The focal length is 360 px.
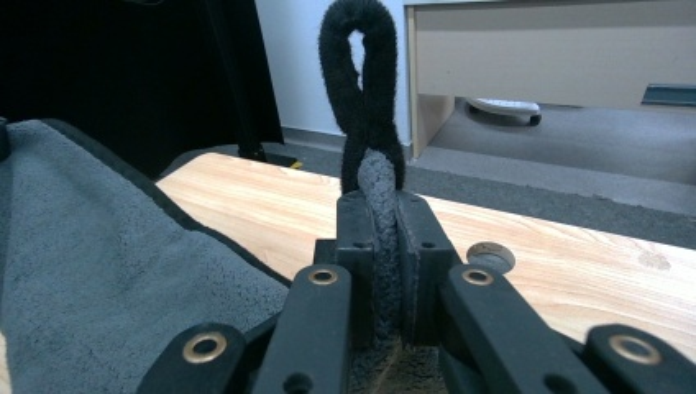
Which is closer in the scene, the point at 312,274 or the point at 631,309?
the point at 312,274

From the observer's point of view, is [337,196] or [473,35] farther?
[473,35]

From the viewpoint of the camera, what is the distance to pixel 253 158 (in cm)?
175.3

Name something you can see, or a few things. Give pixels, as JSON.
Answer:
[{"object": "towel", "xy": [91, 247]}]

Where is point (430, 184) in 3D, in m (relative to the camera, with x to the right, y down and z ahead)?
(0.352, -0.050, 1.505)

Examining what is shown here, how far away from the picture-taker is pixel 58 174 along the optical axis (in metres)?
0.222

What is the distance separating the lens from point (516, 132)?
175.8cm

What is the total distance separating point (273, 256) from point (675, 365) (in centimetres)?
40.9

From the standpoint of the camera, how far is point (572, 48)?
3.782 feet

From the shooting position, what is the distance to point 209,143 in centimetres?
168.4

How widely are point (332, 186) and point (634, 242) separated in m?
0.373

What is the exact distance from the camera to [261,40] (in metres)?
1.452

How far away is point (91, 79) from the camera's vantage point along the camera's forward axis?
121.5 centimetres

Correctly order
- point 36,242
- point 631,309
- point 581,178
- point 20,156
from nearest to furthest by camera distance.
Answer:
point 36,242 < point 20,156 < point 631,309 < point 581,178

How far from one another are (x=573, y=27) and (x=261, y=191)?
1.148m

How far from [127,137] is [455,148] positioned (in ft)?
4.640

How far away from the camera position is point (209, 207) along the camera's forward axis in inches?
21.16

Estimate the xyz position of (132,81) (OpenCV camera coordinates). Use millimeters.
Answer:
(-804, -432, 1325)
